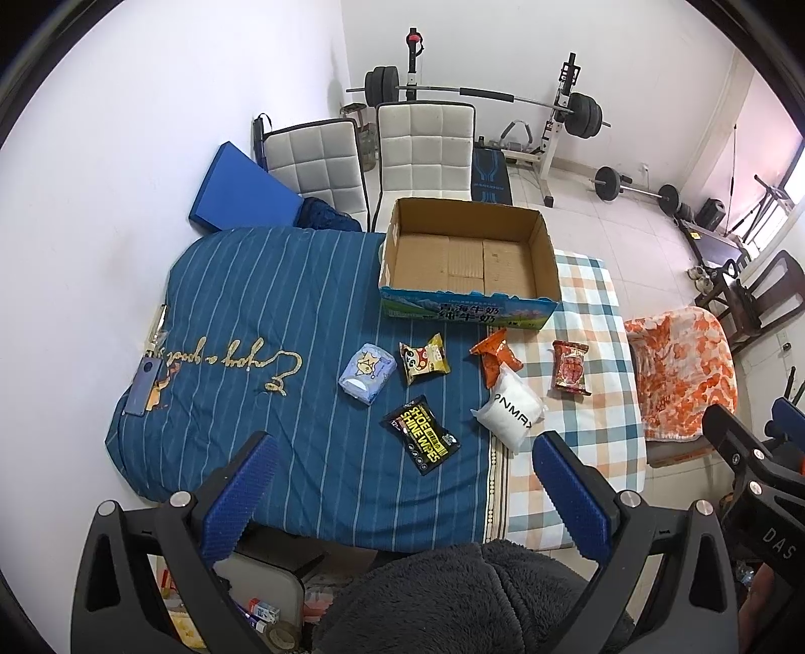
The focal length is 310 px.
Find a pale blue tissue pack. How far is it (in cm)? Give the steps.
Location: (366, 373)
Edge pixels: (351, 396), (382, 348)
Span in pixels = sqrt((382 - 351)**2 + (396 - 348)**2) = 57 px
Real span ~ 10.2 cm
Distance from the camera = focal length * real span / span in pixels = 310 * 10.2 / 57 = 55.5 cm
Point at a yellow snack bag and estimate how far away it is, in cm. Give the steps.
Location: (424, 357)
Edge pixels: (403, 364), (444, 353)
Span in pixels = sqrt((444 - 403)**2 + (364 - 353)**2) = 42 px
Real span ~ 7.6 cm
Distance from the camera = focal length * real span / span in pixels = 310 * 7.6 / 42 = 56.1 cm
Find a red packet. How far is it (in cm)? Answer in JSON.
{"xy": [570, 369], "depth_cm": 53.0}
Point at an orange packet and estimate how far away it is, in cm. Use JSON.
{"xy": [494, 355], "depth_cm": 53.3}
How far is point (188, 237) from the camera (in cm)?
68.8
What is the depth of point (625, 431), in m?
0.481
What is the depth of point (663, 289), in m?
1.508
